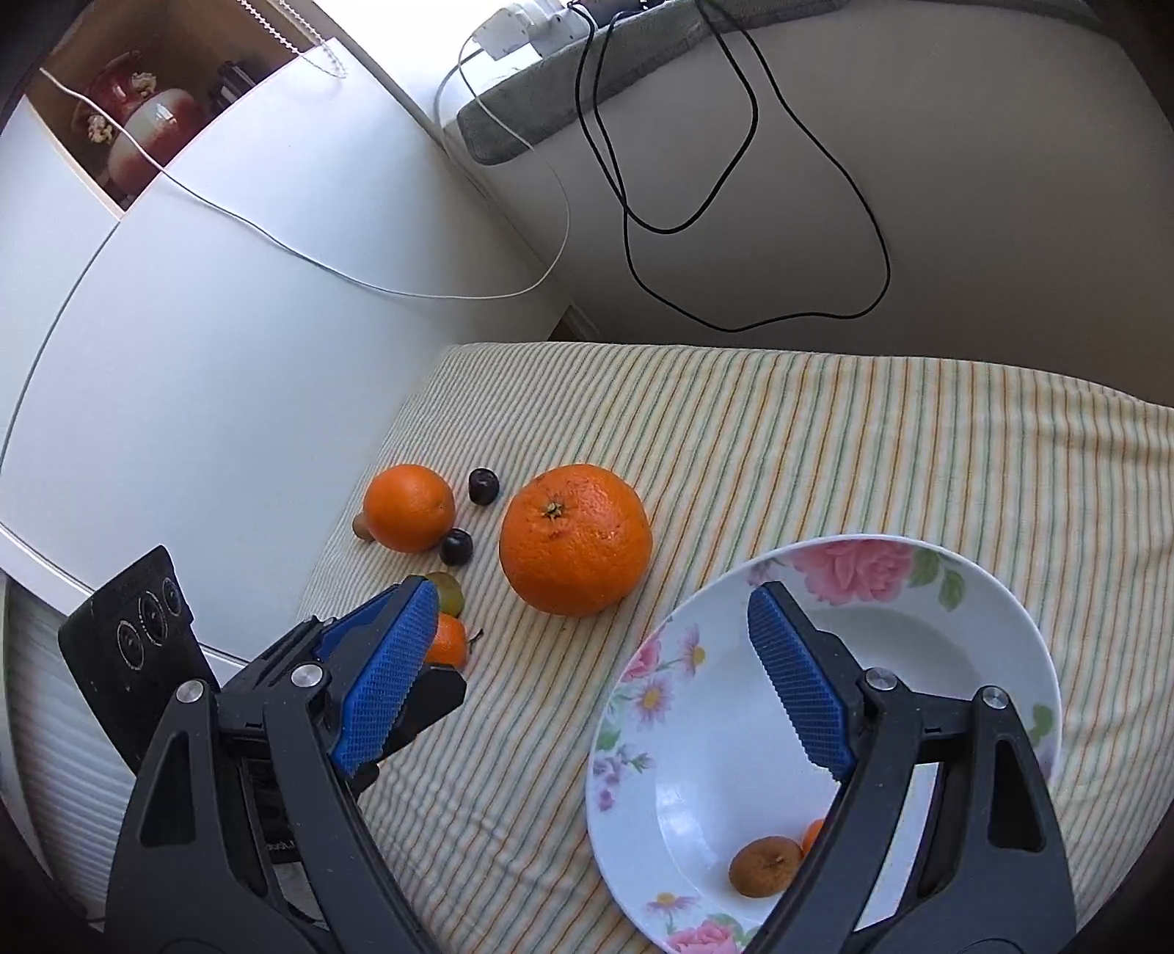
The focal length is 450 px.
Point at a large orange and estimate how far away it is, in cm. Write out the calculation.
Position in the image: (577, 538)
Opposite edges: (506, 575), (642, 506)
Size in pixels = √((642 − 506)² + (575 − 506)²) = 153 px
Real size ≈ 7.0 cm
Distance = focal length × real size ÷ size in pixels = 450 × 7.0 ÷ 153 = 20.6 cm
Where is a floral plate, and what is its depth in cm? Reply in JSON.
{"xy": [698, 766], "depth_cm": 14.8}
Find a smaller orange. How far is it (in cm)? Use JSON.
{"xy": [450, 643], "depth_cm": 23.7}
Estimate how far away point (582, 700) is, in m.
0.201
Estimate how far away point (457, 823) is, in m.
0.188
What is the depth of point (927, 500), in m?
0.158
